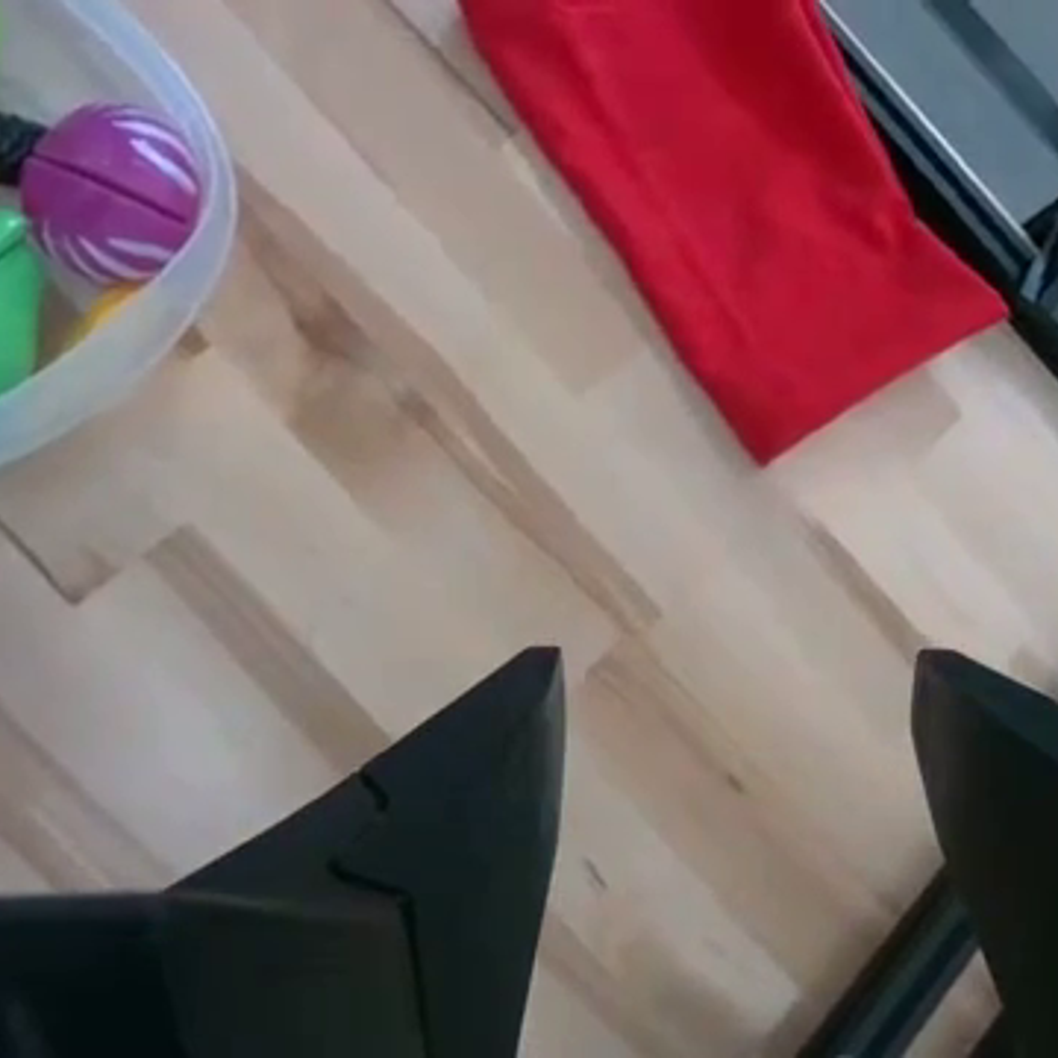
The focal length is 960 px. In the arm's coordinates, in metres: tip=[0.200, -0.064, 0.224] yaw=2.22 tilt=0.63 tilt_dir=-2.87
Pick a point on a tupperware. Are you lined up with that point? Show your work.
Tupperware: pixel (19, 415)
Where the gripper would land if lowered straight down: (526, 725)
Error right in the image ≈ -0.151 m
Error up in the image ≈ 0.083 m
Image right, in the arm's axes = (cos(yaw), sin(yaw)) = (cos(2.22), sin(2.22)) = (-0.605, 0.797)
Image up, in the arm's axes = (-sin(yaw), cos(yaw)) = (-0.797, -0.605)
Move = error right × image right + error up × image up = -0.151 × (-0.605, 0.797) + 0.083 × (-0.797, -0.605) = (0.025, -0.171) m
Target = tip + move = (0.200, -0.064) + (0.025, -0.171) = (0.225, -0.235) m
Length of the move = √(0.025² + (-0.171)²) = 0.173 m
Lined up (within 0.02 m)? 0.173 ≥ 0.02, so no
